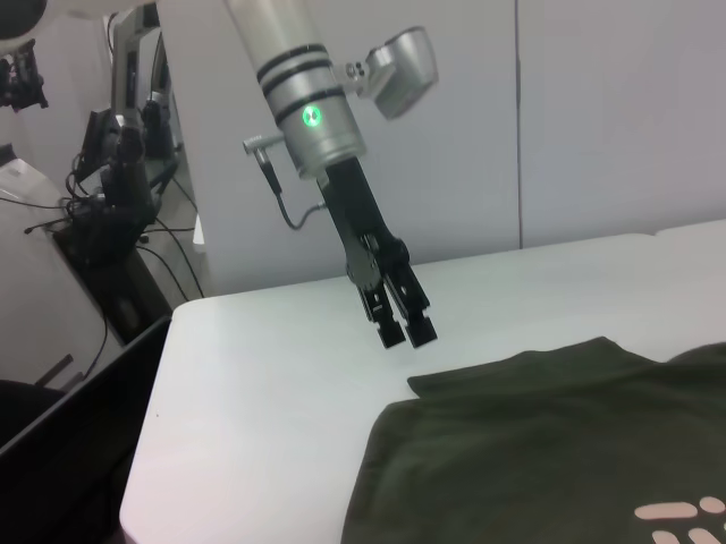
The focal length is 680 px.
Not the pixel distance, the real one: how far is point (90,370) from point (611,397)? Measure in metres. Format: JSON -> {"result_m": 1.577}
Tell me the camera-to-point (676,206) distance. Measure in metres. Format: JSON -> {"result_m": 0.893}
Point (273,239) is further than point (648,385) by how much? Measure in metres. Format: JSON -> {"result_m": 0.310}
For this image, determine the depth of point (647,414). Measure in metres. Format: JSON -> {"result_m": 0.503}
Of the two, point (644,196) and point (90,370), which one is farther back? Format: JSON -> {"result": "point (90,370)"}
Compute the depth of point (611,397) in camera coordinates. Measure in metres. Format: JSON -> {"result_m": 0.529}
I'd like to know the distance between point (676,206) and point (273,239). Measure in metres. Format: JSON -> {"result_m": 0.517}
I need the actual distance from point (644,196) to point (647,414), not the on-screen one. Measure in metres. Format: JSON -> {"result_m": 0.453}
